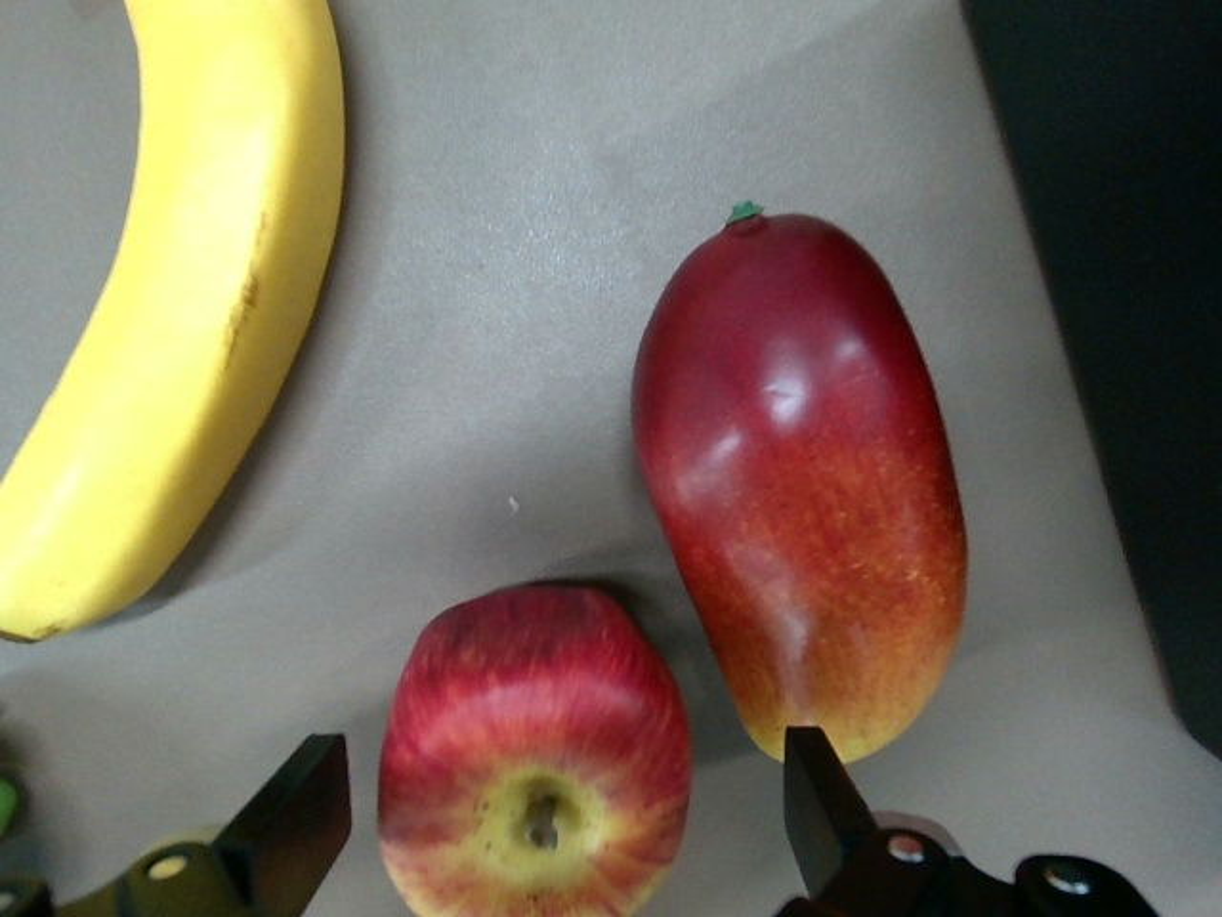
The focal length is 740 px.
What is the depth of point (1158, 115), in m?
0.134
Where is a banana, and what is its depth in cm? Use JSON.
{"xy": [149, 419], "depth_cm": 15.2}
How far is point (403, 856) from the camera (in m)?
0.135
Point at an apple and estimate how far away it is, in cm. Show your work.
Location: (537, 772)
Endpoints: (382, 749), (690, 749)
Size in the image = 690 − 382 = 308 px
True size ≈ 5.9 cm
Depth = focal length × true size ÷ size in the image = 740 × 5.9 ÷ 308 = 14.2 cm
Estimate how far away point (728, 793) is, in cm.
20.3
